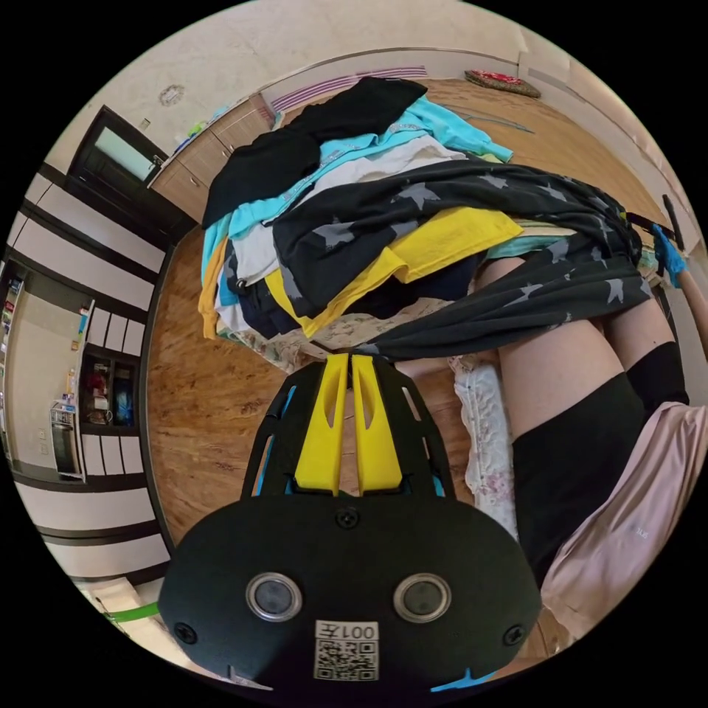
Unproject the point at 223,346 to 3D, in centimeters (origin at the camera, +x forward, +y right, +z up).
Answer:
(112.3, -81.9, 6.8)

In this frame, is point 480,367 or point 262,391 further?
point 262,391

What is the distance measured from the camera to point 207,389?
43.39 inches

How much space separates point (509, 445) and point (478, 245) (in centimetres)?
30.6

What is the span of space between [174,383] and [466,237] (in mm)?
1916

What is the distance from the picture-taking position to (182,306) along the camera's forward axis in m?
1.411

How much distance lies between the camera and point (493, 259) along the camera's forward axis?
28.3 cm

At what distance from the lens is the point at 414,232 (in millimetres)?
268

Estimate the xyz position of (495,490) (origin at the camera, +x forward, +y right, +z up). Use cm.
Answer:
(24.7, 22.2, -21.2)

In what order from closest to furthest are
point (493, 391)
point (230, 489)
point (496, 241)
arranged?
point (496, 241) < point (493, 391) < point (230, 489)

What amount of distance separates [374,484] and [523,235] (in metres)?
0.396

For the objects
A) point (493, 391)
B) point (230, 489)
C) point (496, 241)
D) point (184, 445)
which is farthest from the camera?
point (184, 445)

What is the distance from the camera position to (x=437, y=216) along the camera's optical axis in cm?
25.8

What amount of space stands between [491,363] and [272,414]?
1.185 feet

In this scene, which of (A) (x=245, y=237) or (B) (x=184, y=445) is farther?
(B) (x=184, y=445)

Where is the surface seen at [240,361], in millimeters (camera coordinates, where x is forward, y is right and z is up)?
(1053, -649, -21)

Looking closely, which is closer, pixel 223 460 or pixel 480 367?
pixel 480 367

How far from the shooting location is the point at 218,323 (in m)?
0.411

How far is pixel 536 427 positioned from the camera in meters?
0.181

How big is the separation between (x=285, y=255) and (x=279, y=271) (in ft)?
0.138

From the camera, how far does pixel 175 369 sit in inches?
50.10

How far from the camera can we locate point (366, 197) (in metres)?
0.245

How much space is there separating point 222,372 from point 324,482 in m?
1.292
